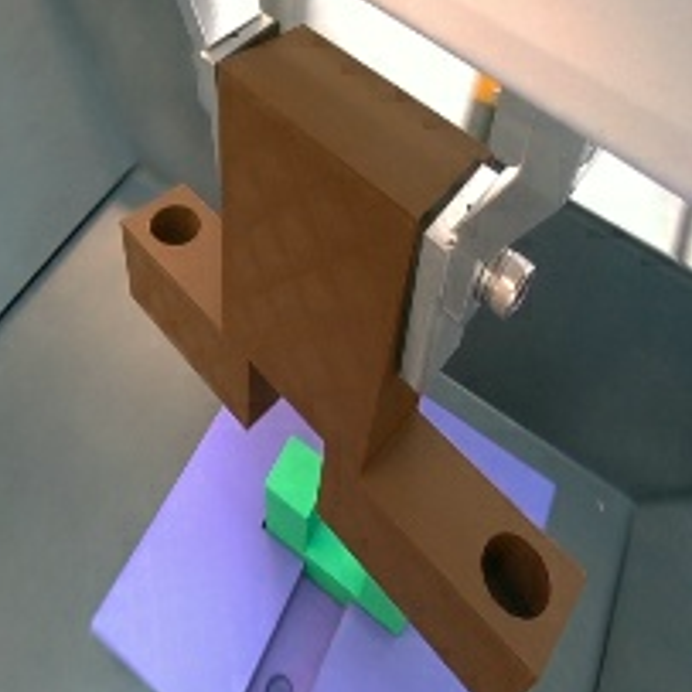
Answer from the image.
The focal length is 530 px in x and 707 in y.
From the camera, how far is point 431,219? In inches, please. No need to be exact.
About 4 in.
I'm checking: point 417,625 further than 3.9 in from the camera?
yes
Which is farther away in this picture, point 80,407 or point 622,240?
point 80,407
How far into the scene is point 114,663, counting from the camera? In inches, please. No need to be exact.
About 14 in from the camera.
If I'm looking through this camera, how far away is point 301,28? In inches, please. No need to be exact.
I'd say 6 in.
Point 25,478 — depth? In inches, please. No need to be exact.
It's 16 in away.
